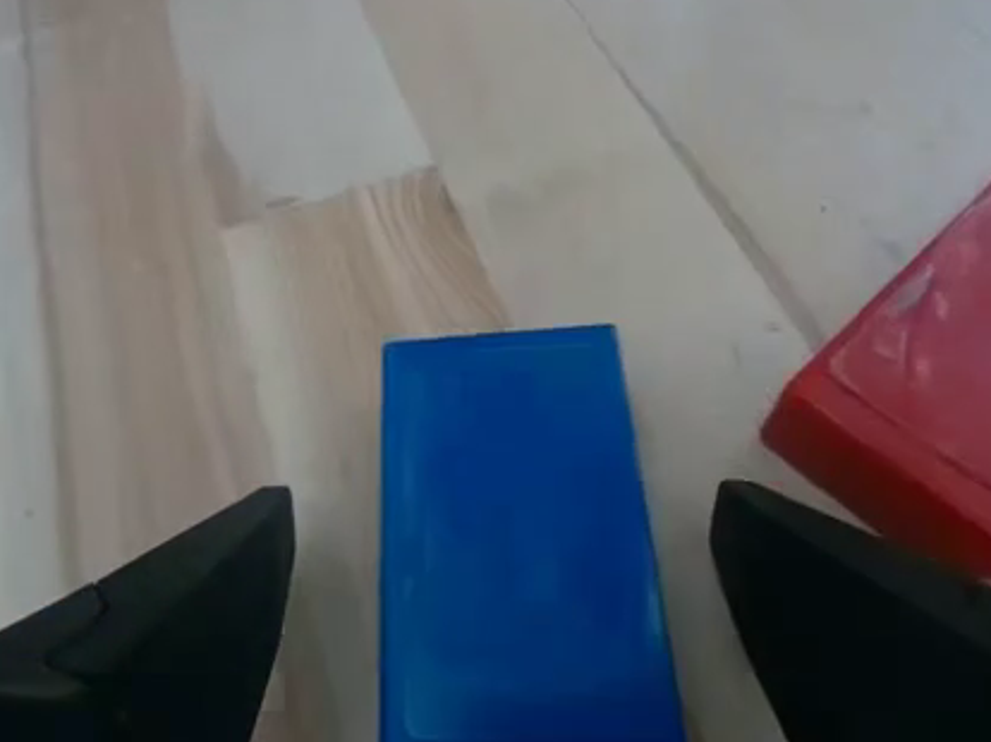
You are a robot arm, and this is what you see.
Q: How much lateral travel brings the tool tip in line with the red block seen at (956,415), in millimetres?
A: 57 millimetres right
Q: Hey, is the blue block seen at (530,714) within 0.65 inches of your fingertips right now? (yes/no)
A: No
